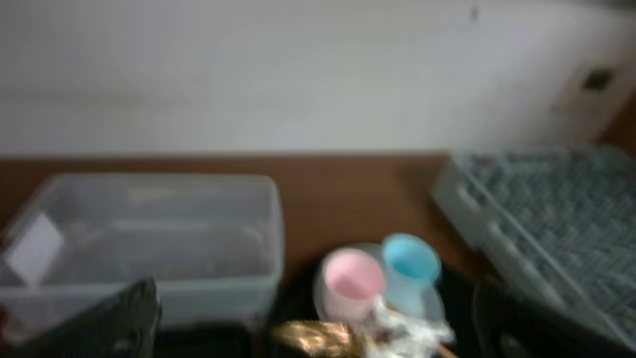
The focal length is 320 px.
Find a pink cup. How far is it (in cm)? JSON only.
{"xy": [352, 269], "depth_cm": 44.6}
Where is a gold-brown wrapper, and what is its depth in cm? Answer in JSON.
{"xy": [328, 339], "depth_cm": 39.6}
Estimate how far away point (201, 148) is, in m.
0.704
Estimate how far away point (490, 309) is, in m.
0.085
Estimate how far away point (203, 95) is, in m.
0.628
